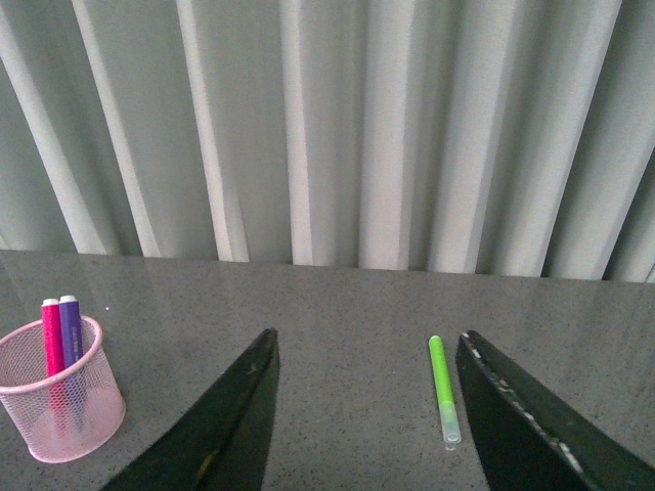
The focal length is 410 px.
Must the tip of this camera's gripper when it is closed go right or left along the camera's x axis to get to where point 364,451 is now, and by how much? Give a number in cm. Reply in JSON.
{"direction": "right", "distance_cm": 2.5}

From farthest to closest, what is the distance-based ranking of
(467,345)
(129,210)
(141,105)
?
(129,210)
(141,105)
(467,345)

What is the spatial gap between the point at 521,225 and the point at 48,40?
70.0cm

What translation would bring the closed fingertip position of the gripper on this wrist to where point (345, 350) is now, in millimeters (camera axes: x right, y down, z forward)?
(13, 95, 379)

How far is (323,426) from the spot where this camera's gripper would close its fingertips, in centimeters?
32.3

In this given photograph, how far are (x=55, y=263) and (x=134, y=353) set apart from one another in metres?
0.30

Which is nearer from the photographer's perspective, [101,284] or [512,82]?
[512,82]

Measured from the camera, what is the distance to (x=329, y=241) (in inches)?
25.72

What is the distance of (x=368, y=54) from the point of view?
507 mm

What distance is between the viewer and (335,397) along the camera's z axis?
1.373 ft

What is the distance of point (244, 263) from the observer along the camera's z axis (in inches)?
25.93

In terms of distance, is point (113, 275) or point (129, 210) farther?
point (129, 210)

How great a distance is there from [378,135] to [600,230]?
34.2 centimetres

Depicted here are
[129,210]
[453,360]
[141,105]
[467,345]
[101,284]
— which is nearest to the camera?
[467,345]

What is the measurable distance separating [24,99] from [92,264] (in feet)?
0.84

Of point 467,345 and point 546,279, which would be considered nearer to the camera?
point 467,345

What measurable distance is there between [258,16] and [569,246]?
539 millimetres

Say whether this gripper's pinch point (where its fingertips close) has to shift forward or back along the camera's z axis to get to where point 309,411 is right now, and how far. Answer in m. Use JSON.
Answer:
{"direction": "forward", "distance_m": 0.302}

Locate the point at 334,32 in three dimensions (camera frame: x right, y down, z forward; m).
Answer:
(0.008, -0.272, 0.506)

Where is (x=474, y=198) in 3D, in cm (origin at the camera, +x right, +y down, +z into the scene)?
(20.6, -7.2, 57.3)

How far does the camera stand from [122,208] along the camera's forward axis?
0.69 metres

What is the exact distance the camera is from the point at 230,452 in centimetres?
6.9

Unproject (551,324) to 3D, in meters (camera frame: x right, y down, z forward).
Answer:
(0.288, 0.096, 0.523)

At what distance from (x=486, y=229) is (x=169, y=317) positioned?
478mm

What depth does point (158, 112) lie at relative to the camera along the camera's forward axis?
0.57 m

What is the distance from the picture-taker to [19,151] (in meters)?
0.64

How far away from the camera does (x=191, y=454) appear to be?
0.209ft
